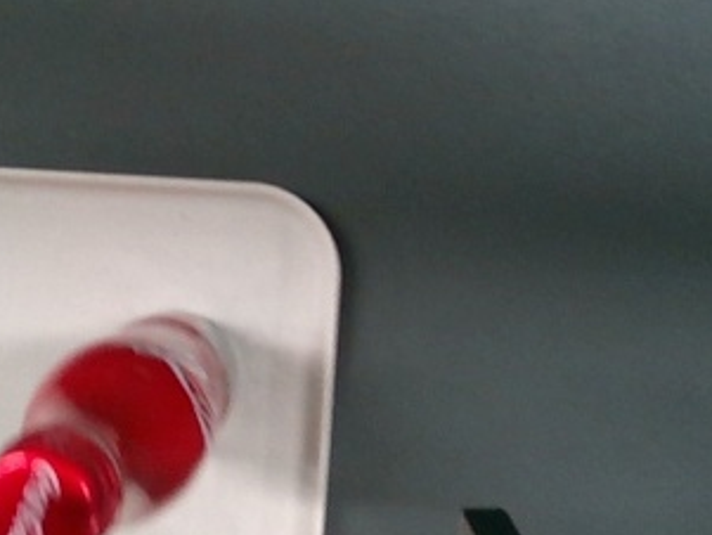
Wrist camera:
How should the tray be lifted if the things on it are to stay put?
Keep it level, lift slowly
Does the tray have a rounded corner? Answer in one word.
Yes
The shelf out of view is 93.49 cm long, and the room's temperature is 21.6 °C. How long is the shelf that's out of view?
The shelf is 93.49 cm long.
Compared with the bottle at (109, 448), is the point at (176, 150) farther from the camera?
yes
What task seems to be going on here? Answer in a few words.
Moving items onto or off a tray
